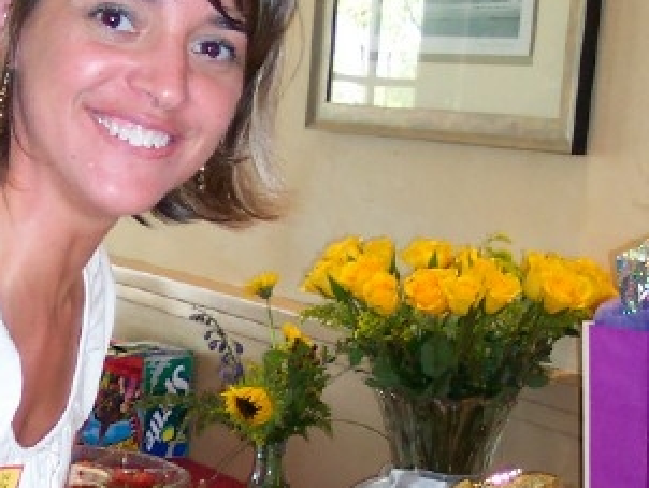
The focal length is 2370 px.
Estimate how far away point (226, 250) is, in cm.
384.2
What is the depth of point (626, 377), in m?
2.11
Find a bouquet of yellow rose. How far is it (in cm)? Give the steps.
Location: (452, 312)
Endpoints: (316, 310), (613, 295)
Size in pixels = √((613 - 316)² + (310 - 295)²) = 297 px
Real size ≈ 31.9 cm
Depth = focal length · real size / size in pixels = 2370 · 31.9 / 297 = 254.6 cm
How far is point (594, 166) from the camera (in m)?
2.97
